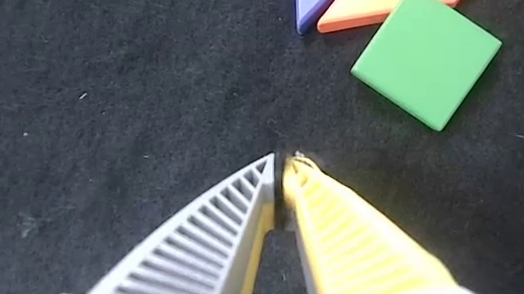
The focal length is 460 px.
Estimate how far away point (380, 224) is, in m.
0.103
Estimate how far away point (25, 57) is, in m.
0.174
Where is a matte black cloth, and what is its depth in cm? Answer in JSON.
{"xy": [152, 67], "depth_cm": 16.8}
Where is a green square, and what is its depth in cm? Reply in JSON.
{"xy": [428, 54], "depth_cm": 14.7}
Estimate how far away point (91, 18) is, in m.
0.175
